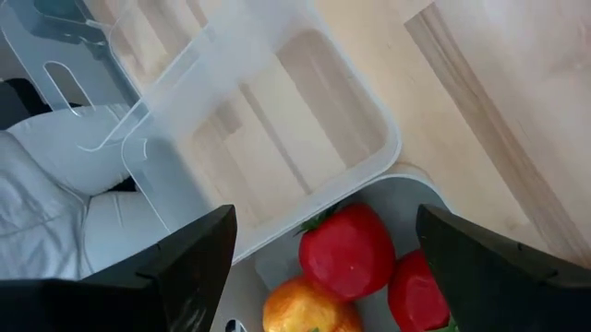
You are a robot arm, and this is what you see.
I need to center on the red tomato at 347,256. Shift left or right? Answer in a sentence.
=> From the hand's current position, the red tomato at 347,256 is to the right.
In the hand cam, gripper up or down to aim squarely at the red tomato at 347,256? Answer in a sentence.
=> The gripper, to aim squarely at the red tomato at 347,256, must move in the image down.
fingertips to the orange vegetable, full move in tool frame pls
I need it in cm. Answer in a sentence.
=> For the tool tip to get to the orange vegetable, move it 0.9 cm to the left, 12.1 cm down and 7.4 cm forward.
How far in front of the end effector tip, along its axis, is the red tomato at 347,256? I need it in cm. Answer in a sentence.
=> The fingertips would draw level with the red tomato at 347,256 after a forward move of 7.0 cm.
